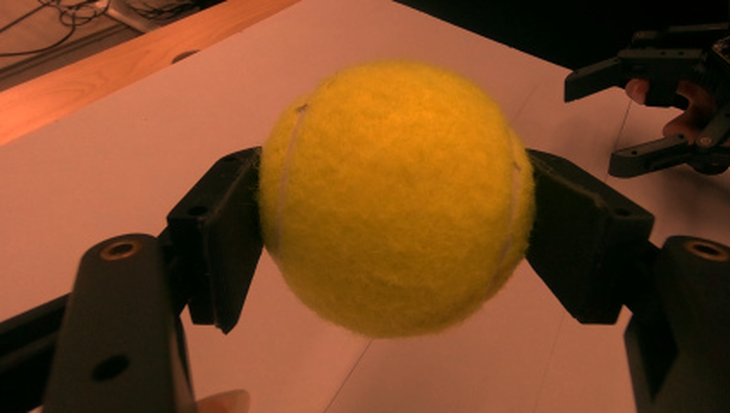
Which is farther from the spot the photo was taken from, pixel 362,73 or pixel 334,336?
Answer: Pixel 334,336.
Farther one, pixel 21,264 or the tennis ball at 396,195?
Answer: Pixel 21,264.
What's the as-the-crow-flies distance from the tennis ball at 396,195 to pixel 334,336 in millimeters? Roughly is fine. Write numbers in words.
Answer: One hundred seventy-two millimetres.
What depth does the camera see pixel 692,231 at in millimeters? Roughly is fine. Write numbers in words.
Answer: Two hundred ninety-seven millimetres.
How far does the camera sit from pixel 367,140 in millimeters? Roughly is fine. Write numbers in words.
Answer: Sixty millimetres.
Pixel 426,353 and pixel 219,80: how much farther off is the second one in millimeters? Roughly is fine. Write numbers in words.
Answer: One hundred thirty-nine millimetres.
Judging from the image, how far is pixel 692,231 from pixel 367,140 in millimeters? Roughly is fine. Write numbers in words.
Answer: Three hundred fifty-six millimetres.
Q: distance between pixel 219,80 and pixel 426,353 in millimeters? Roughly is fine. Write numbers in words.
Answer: Three hundred millimetres.
